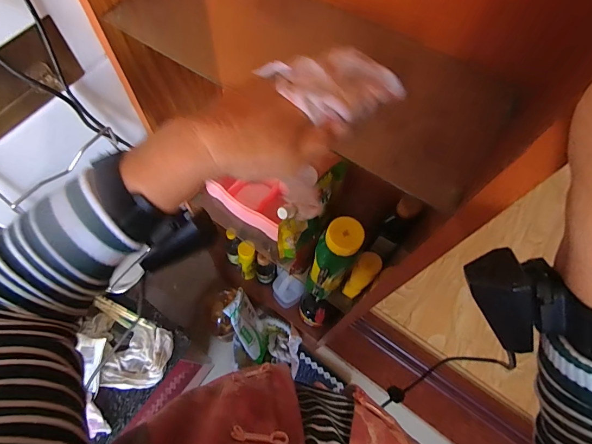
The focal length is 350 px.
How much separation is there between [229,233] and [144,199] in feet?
2.53

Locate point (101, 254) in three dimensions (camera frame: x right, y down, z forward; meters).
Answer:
(-0.146, 0.025, 0.248)

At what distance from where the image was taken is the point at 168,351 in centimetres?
64.5

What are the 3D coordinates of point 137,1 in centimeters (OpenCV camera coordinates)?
(-18.5, -25.6, 38.9)

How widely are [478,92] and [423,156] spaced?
2.97 inches

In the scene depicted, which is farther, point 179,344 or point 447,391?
point 447,391

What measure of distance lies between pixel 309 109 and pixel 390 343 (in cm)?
130.6

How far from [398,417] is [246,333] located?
0.71 metres

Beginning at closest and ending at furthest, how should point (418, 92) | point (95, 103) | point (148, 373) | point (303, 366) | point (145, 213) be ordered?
point (145, 213) → point (418, 92) → point (95, 103) → point (148, 373) → point (303, 366)

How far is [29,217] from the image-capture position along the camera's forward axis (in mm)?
237

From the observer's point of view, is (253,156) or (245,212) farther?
(245,212)

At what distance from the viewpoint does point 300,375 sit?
4.318 feet

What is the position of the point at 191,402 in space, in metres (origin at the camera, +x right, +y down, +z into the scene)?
(-0.101, 0.173, 0.327)

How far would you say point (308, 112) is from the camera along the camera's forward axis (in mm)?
274

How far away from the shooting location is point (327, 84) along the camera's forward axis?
0.930 feet

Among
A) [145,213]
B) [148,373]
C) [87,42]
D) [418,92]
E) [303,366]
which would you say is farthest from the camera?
[303,366]

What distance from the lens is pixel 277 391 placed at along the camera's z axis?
1.075ft

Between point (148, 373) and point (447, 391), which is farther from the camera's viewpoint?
point (447, 391)

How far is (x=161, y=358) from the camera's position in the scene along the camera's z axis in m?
0.63

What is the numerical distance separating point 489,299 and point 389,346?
1.28 metres

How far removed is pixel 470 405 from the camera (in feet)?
4.21

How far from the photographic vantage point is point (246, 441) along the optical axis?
264 mm

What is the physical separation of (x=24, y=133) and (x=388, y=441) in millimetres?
505
